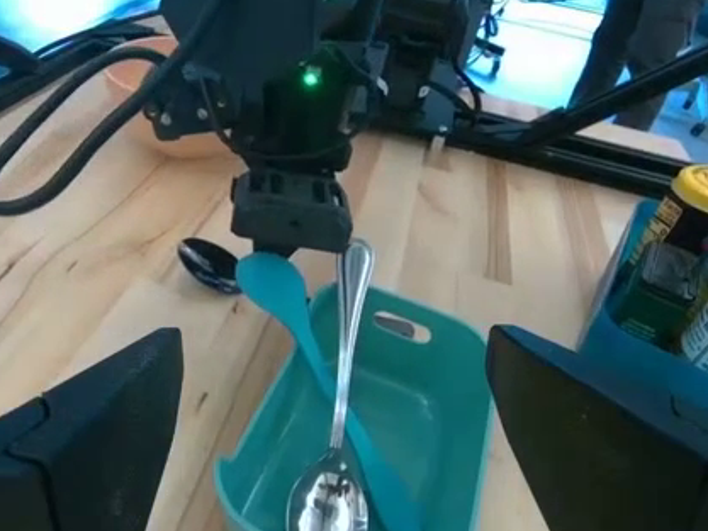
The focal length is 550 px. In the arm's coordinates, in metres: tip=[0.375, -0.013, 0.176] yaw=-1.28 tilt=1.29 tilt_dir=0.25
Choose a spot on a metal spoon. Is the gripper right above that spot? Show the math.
Metal spoon: at (331, 453)
Going straight down, the gripper lands: below the picture
Gap right in the picture ≈ 0.030 m
Gap up in the picture ≈ 0.086 m
Picture right, in the arm's axes = (cos(yaw), sin(yaw)) = (cos(-1.28), sin(-1.28)) = (0.287, -0.958)
Picture up, in the arm's axes = (-sin(yaw), cos(yaw)) = (0.958, 0.287)
Move = gap right × picture right + gap up × picture up = 0.030 × (0.287, -0.958) + 0.086 × (0.958, 0.287) = (0.091, -0.004) m
New position = tip + move = (0.375, -0.013) + (0.091, -0.004) = (0.466, -0.017) m
Distance to move = √(0.091² + (-0.004)²) = 0.091 m
Lined up (within 0.02 m)? 0.091 ≥ 0.02, so no
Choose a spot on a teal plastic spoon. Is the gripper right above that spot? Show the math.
Teal plastic spoon: at (308, 328)
Going straight down, the gripper lands: below the picture
Gap right in the picture ≈ 0.014 m
Gap up in the picture ≈ 0.144 m
Picture right, in the arm's axes = (cos(yaw), sin(yaw)) = (cos(-1.28), sin(-1.28)) = (0.287, -0.958)
Picture up, in the arm's axes = (-sin(yaw), cos(yaw)) = (0.958, 0.287)
Move = gap right × picture right + gap up × picture up = 0.014 × (0.287, -0.958) + 0.144 × (0.958, 0.287) = (0.142, 0.028) m
New position = tip + move = (0.375, -0.013) + (0.142, 0.028) = (0.517, 0.015) m
Distance to move = √(0.142² + 0.028²) = 0.145 m
Lined up (within 0.02 m)? 0.145 ≥ 0.02, so no
